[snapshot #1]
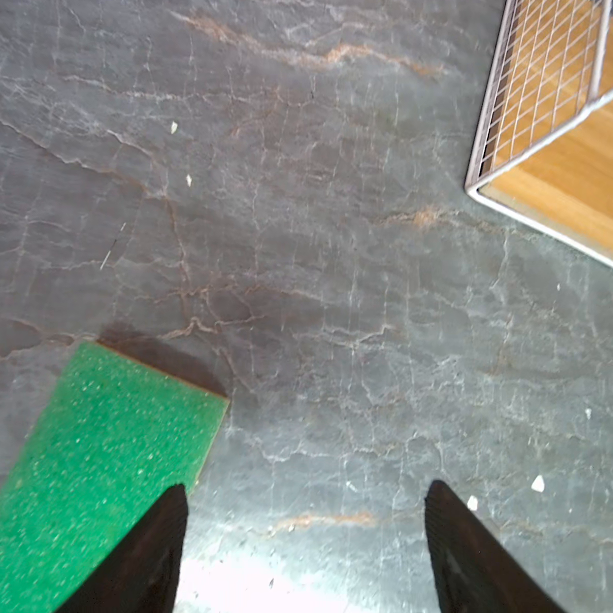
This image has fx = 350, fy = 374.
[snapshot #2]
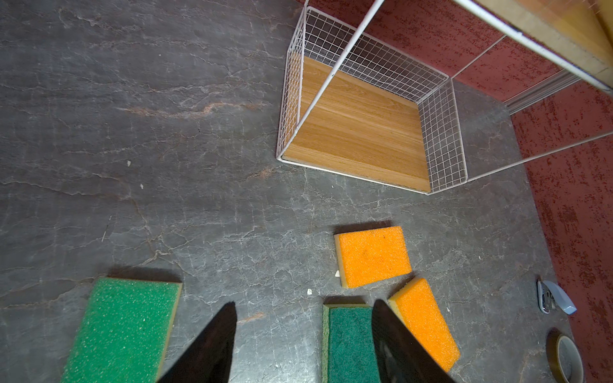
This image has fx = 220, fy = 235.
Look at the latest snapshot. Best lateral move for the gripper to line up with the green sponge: left.
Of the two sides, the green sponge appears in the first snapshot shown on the left.
